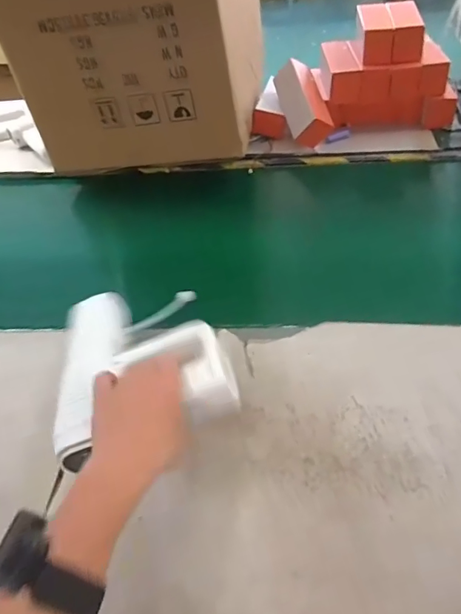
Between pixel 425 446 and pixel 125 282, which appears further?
pixel 125 282

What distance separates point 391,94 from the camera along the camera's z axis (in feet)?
2.81

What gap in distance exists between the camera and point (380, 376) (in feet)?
1.79

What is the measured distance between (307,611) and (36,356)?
451 mm

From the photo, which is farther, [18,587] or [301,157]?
[301,157]

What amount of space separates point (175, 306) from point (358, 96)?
0.56 metres

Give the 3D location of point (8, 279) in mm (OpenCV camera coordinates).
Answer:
(-383, -51, 839)

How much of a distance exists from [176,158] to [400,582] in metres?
0.70

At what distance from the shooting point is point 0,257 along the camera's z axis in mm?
862

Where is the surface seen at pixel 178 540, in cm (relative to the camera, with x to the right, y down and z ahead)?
(-4.8, 22.0, 47.8)

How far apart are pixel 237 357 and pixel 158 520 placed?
18.9 centimetres

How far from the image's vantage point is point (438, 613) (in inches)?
16.21

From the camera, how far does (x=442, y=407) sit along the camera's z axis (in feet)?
1.67

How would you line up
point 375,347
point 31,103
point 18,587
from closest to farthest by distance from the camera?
1. point 18,587
2. point 375,347
3. point 31,103

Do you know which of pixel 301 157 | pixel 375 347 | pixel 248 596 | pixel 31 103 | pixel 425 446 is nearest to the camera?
pixel 248 596

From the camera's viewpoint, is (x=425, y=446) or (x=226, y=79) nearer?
(x=425, y=446)

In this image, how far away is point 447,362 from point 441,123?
0.58m

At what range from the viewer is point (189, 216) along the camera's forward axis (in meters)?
0.92

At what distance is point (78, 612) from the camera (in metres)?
0.35

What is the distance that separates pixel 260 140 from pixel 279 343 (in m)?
0.53

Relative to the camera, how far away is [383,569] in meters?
0.44

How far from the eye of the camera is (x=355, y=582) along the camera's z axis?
435mm

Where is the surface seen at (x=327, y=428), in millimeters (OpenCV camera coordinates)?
(108, 131, 520)
